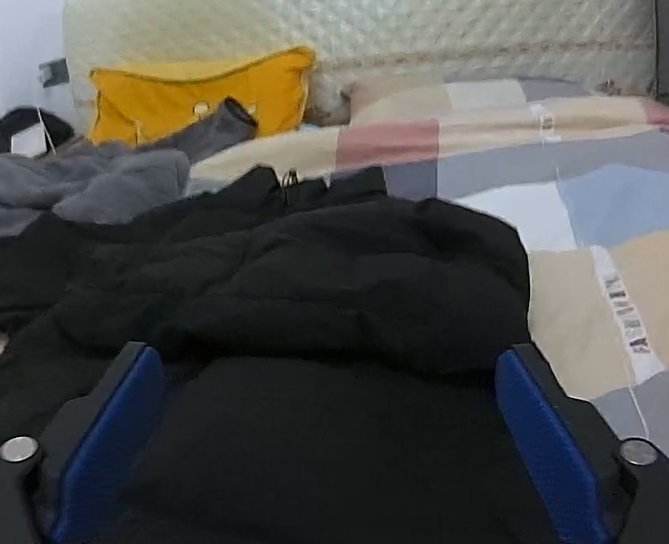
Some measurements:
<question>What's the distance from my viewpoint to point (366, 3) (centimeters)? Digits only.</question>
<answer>110.2</answer>
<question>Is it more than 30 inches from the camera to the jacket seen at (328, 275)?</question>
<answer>No</answer>
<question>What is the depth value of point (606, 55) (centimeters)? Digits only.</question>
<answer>105.9</answer>
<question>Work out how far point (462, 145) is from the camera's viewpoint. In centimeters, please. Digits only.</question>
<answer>80.8</answer>
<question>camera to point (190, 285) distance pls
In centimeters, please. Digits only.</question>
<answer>41.3</answer>
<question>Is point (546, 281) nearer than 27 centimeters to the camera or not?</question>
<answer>No</answer>
